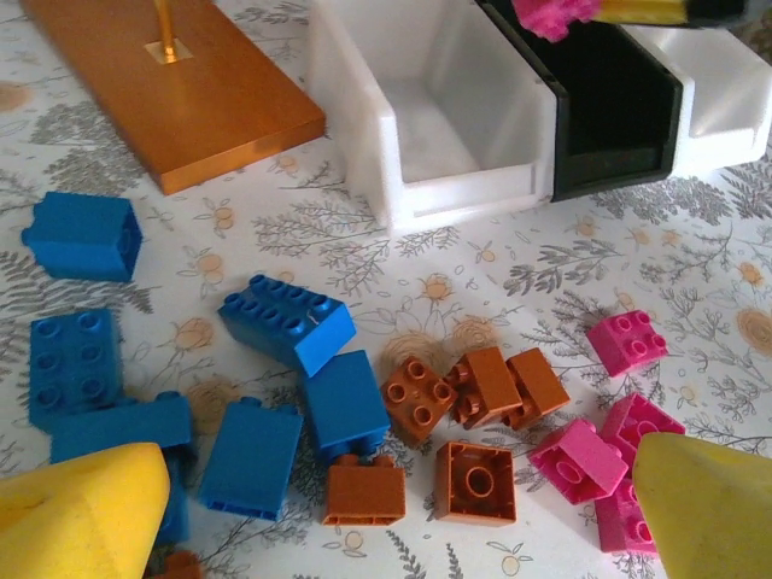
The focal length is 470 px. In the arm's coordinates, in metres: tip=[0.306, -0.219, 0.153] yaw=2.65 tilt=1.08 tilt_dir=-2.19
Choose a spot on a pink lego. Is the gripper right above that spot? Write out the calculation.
Pink lego: pixel (585, 469)
Going straight down, the gripper lands at: (326, 548)
Offset right in the image ≈ 0.112 m
Offset up in the image ≈ 0.030 m
Image right, in the arm's axes = (cos(yaw), sin(yaw)) = (cos(2.65), sin(2.65)) = (-0.882, 0.472)
Image up, in the arm's axes = (-sin(yaw), cos(yaw)) = (-0.472, -0.882)
Move = offset right × image right + offset up × image up = 0.112 × (-0.882, 0.472) + 0.030 × (-0.472, -0.882) = (-0.113, 0.026) m
New position = tip + move = (0.306, -0.219) + (-0.113, 0.026) = (0.193, -0.193) m
Distance to move = √((-0.113)² + 0.026²) = 0.116 m
Lined up (within 0.02 m)? 0.116 ≥ 0.02, so no
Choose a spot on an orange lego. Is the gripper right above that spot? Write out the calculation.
Orange lego: pixel (416, 397)
Going straight down, the gripper lands at: (326, 548)
Offset right in the image ≈ 0.036 m
Offset up in the image ≈ 0.064 m
Image right, in the arm's axes = (cos(yaw), sin(yaw)) = (cos(2.65), sin(2.65)) = (-0.882, 0.472)
Image up, in the arm's axes = (-sin(yaw), cos(yaw)) = (-0.472, -0.882)
Move = offset right × image right + offset up × image up = 0.036 × (-0.882, 0.472) + 0.064 × (-0.472, -0.882) = (-0.062, -0.039) m
New position = tip + move = (0.306, -0.219) + (-0.062, -0.039) = (0.244, -0.258) m
Distance to move = √((-0.062)² + (-0.039)²) = 0.073 m
Lined up (within 0.02 m)? 0.073 ≥ 0.02, so no
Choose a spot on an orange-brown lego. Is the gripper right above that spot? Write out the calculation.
Orange-brown lego: pixel (475, 475)
Going straight down, the gripper lands at: (326, 548)
Offset right in the image ≈ 0.064 m
Offset up in the image ≈ 0.029 m
Image right, in the arm's axes = (cos(yaw), sin(yaw)) = (cos(2.65), sin(2.65)) = (-0.882, 0.472)
Image up, in the arm's axes = (-sin(yaw), cos(yaw)) = (-0.472, -0.882)
Move = offset right × image right + offset up × image up = 0.064 × (-0.882, 0.472) + 0.029 × (-0.472, -0.882) = (-0.070, 0.005) m
New position = tip + move = (0.306, -0.219) + (-0.070, 0.005) = (0.236, -0.214) m
Distance to move = √((-0.070)² + 0.005²) = 0.070 m
Lined up (within 0.02 m)? 0.070 ≥ 0.02, so no
